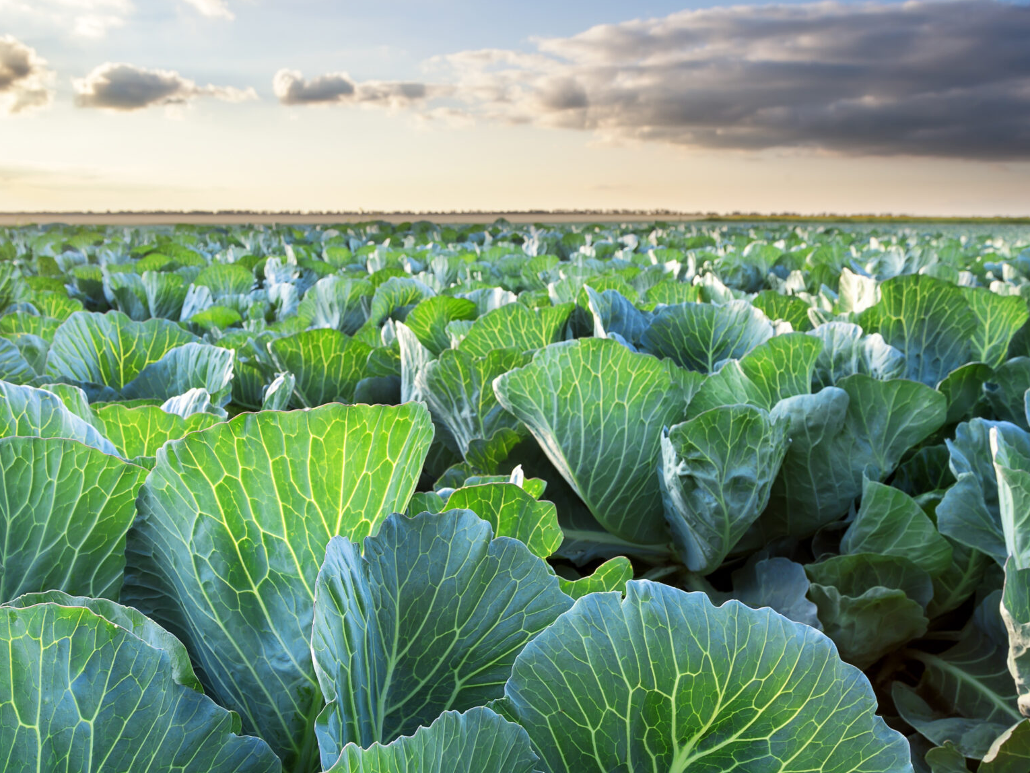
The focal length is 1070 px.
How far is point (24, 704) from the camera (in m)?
0.626
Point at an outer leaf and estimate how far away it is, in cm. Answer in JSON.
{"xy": [266, 547], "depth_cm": 83.6}
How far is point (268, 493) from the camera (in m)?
0.827
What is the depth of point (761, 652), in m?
0.712
